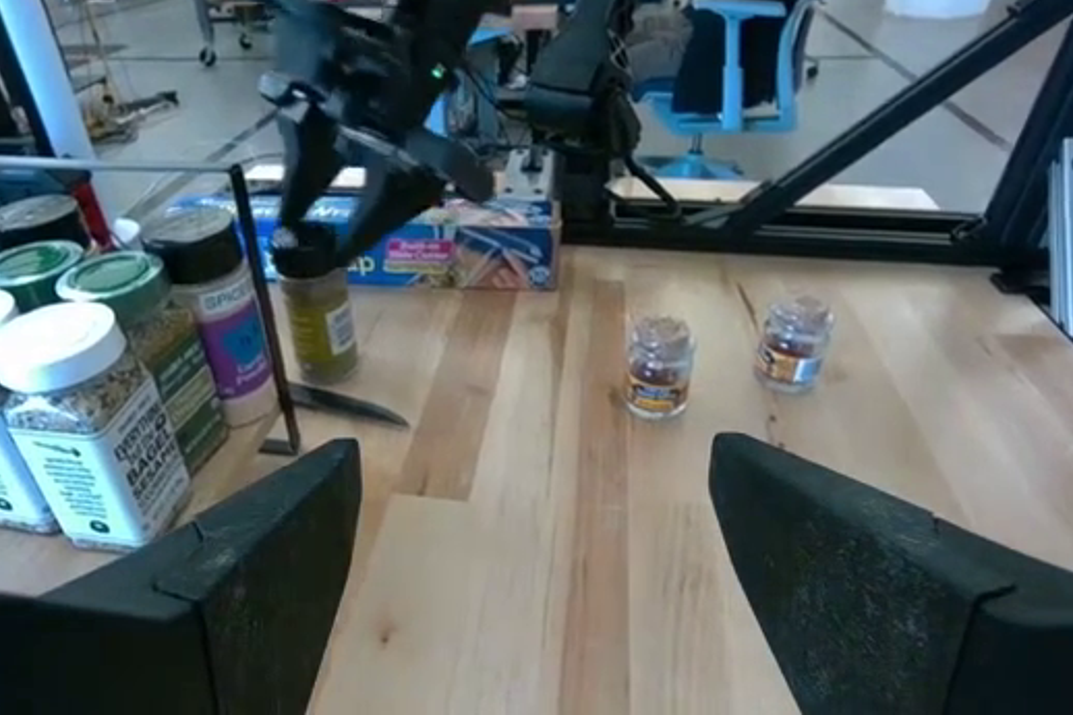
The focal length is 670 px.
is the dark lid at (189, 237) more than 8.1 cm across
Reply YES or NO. NO
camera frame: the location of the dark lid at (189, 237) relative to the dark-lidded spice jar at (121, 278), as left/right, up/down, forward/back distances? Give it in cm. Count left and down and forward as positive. (-2.1, -2.1, +2.0)
